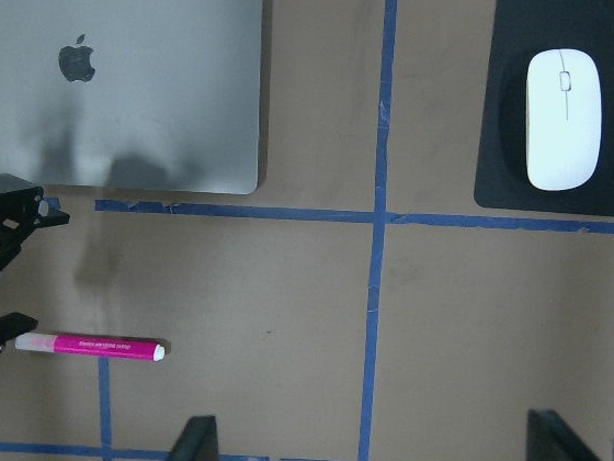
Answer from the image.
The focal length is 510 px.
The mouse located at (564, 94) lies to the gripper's right.
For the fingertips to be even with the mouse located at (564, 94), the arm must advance 10 inches.
